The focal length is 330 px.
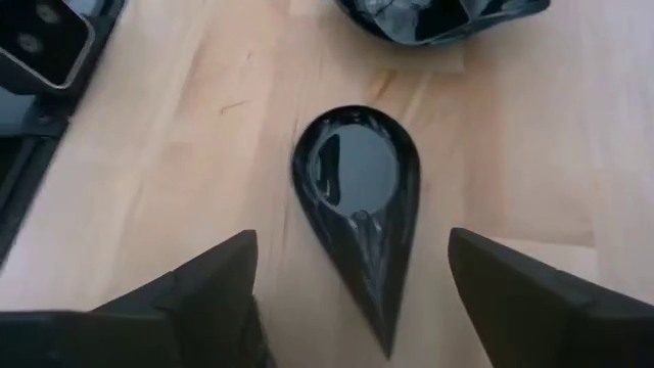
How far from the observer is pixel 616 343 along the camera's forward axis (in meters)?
0.05

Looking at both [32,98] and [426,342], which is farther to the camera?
[32,98]

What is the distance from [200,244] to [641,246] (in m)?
0.17

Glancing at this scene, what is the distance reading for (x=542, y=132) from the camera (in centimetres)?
13.9

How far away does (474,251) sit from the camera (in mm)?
90

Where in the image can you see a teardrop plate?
(357, 194)

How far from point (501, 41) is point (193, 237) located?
0.17m

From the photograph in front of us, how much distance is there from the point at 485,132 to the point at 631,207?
0.193 ft

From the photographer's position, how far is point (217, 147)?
0.503 ft

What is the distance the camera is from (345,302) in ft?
0.40

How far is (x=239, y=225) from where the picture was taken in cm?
13.8

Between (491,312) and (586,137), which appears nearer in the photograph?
(491,312)

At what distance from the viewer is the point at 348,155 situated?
0.13 meters

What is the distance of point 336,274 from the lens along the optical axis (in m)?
0.13

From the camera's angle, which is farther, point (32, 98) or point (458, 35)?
point (32, 98)

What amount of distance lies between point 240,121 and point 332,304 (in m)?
0.09

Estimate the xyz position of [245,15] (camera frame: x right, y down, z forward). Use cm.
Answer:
(-4.3, -9.4, 18.3)

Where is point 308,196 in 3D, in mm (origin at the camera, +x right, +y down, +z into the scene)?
(-6, 4, 123)
